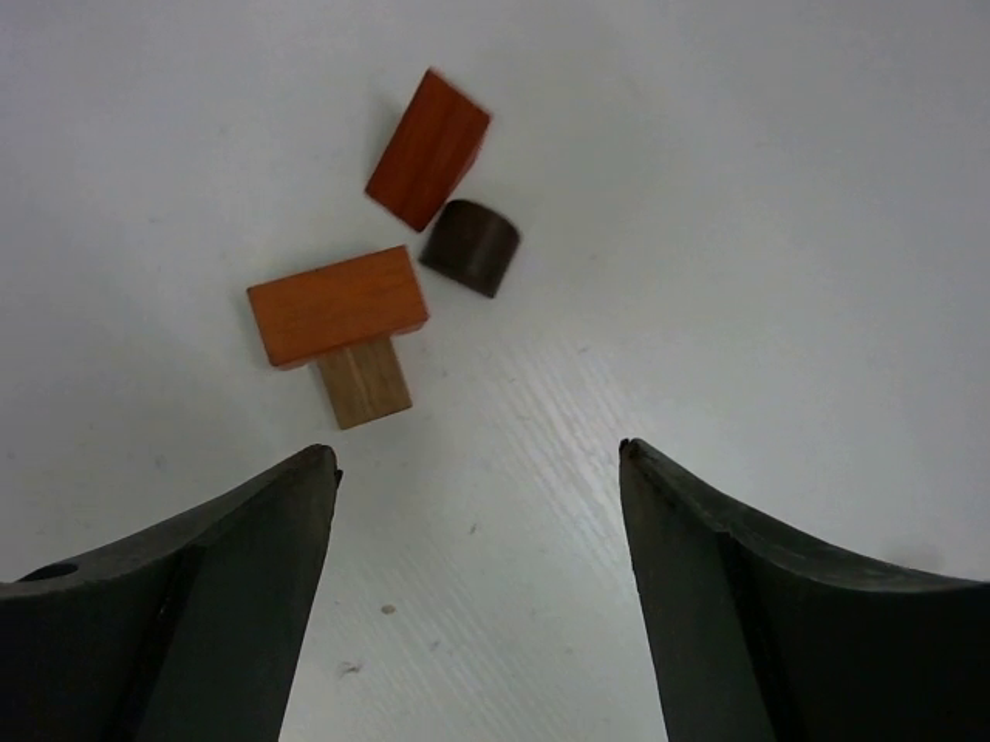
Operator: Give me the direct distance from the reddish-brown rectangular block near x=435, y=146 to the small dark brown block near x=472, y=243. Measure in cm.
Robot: about 3.9 cm
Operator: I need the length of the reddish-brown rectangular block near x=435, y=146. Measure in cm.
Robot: about 5.4 cm
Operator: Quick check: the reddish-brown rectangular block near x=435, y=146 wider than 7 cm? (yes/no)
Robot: no
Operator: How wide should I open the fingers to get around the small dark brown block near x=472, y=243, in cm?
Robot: about 3.4 cm
